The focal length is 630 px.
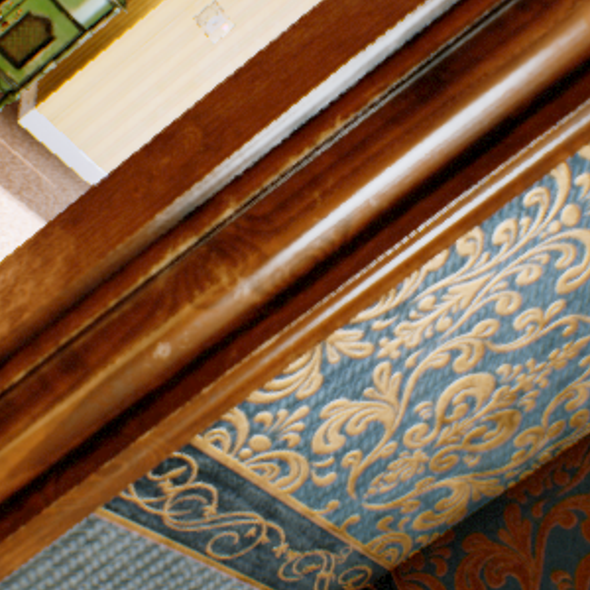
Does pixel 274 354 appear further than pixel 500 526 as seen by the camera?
No

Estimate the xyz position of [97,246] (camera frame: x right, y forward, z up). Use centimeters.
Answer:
(-23, 74, 6)

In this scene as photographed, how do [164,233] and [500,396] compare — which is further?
[500,396]

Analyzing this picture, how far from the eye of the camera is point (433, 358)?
0.95m

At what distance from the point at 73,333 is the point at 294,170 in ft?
1.03

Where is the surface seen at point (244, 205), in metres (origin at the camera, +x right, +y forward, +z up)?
(-0.05, 0.68, 0.10)

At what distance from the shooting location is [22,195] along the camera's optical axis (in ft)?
12.9

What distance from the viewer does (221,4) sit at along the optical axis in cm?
452

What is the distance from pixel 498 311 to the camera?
931mm

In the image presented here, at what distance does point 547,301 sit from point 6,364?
0.75m

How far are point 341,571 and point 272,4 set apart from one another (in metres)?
4.38

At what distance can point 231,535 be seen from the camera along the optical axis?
3.51 feet

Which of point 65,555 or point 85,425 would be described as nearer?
point 85,425

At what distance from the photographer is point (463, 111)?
65 centimetres

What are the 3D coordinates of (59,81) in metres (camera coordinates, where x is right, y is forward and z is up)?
(-1.81, 4.67, 1.66)

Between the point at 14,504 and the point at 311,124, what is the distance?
1.94 ft

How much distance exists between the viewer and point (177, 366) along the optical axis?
759mm

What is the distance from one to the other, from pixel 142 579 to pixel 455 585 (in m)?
0.57

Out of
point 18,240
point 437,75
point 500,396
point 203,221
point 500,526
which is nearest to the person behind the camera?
point 437,75

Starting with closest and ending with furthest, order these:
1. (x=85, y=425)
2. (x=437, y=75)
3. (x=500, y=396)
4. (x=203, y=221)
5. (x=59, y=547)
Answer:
(x=437, y=75)
(x=203, y=221)
(x=85, y=425)
(x=59, y=547)
(x=500, y=396)

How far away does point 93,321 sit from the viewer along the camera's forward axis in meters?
0.72

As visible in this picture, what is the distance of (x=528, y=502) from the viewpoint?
48.4 inches

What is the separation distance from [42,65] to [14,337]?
13.8 ft
